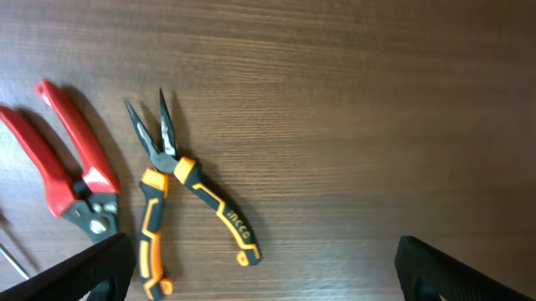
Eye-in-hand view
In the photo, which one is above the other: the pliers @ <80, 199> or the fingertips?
the pliers @ <80, 199>
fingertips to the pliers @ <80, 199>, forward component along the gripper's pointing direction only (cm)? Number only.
9.8
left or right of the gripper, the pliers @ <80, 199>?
left
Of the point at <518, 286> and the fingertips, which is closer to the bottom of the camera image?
the point at <518, 286>
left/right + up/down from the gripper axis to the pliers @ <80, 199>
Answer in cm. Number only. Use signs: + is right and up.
-14.1, -4.9
